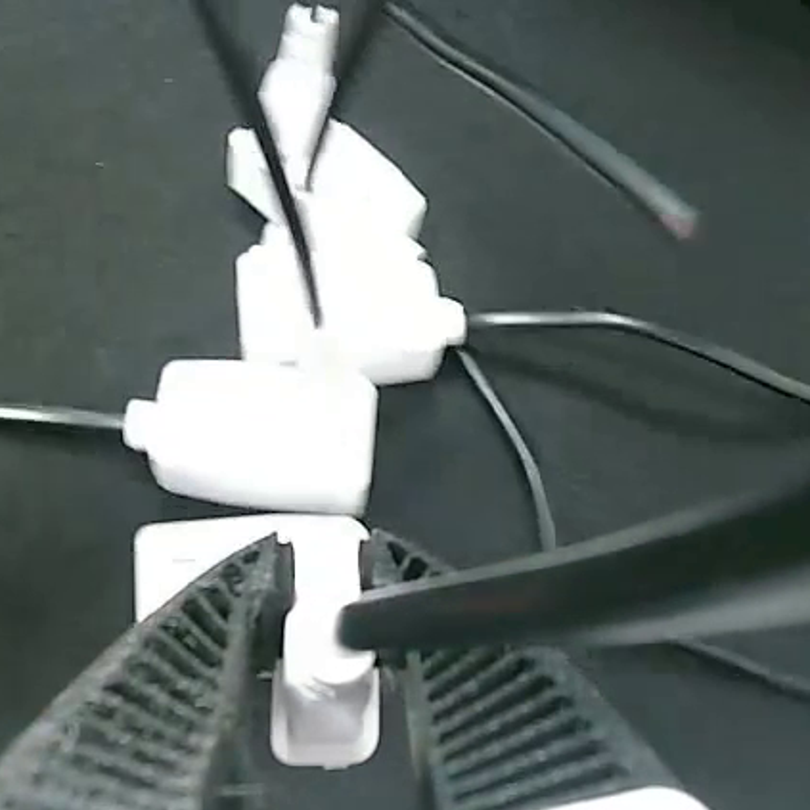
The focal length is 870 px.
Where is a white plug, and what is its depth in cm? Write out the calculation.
Location: (234, 431)
Opposite edges: (125, 426), (374, 441)
Span in the image = √((374 − 125)² + (441 − 426)²) = 249 px
True span ≈ 5.9 cm
Distance from the camera = focal length × true span / span in the image = 870 × 5.9 / 249 = 20.6 cm
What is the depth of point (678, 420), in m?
0.234
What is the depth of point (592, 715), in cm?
9.1
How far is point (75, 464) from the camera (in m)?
0.206
